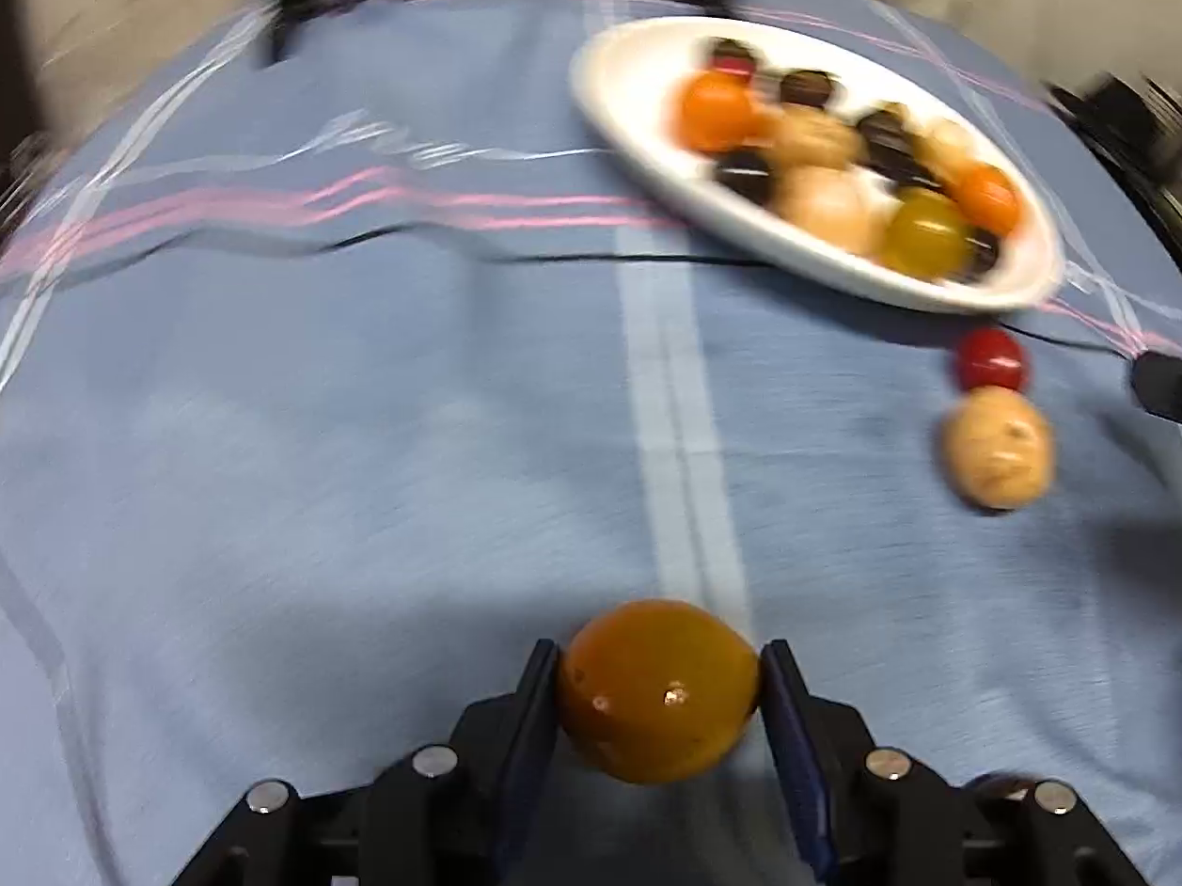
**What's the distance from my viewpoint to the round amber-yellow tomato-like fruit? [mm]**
99mm

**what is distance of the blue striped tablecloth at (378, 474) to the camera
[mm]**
148mm

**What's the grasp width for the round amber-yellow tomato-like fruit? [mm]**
38mm

